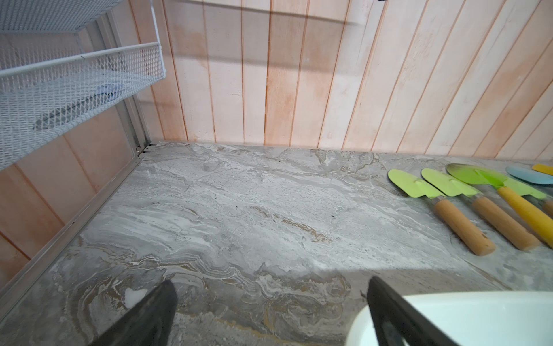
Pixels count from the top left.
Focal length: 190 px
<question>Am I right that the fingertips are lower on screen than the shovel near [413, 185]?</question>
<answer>Yes.</answer>
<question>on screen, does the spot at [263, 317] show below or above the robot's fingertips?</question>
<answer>Below.</answer>
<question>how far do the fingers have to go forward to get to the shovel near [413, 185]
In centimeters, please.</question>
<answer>About 22.8 cm.</answer>
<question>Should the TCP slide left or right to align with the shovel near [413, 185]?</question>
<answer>Right.</answer>
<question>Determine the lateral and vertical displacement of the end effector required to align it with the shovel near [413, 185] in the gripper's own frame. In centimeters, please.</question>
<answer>24.5 cm to the right, 7.5 cm down.</answer>
